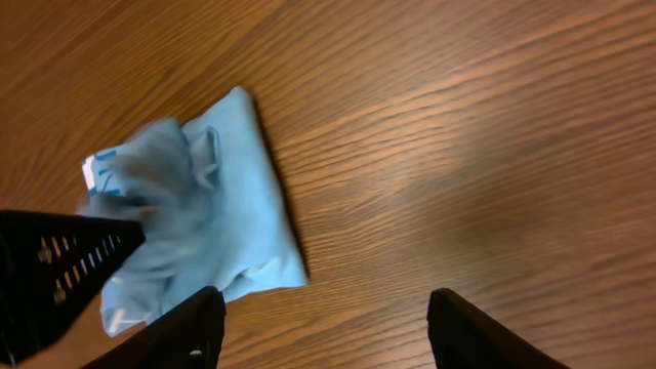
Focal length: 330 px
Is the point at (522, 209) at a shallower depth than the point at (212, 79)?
Yes
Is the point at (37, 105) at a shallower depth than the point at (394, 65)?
No
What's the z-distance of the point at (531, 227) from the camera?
10 inches
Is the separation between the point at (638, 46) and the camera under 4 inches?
No
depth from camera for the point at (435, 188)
10 inches
